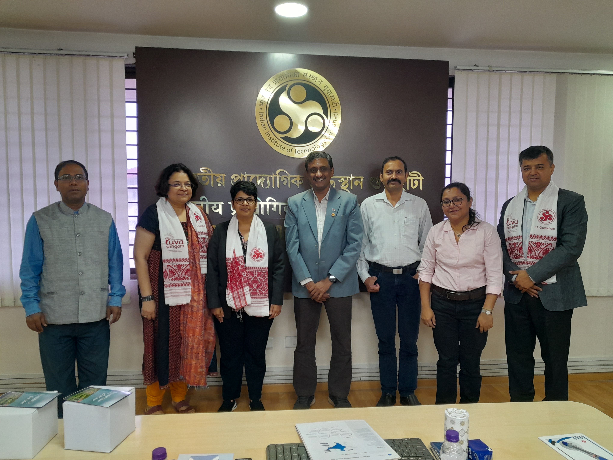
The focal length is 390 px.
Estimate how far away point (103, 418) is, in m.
1.20
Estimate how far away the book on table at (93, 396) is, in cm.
127.6
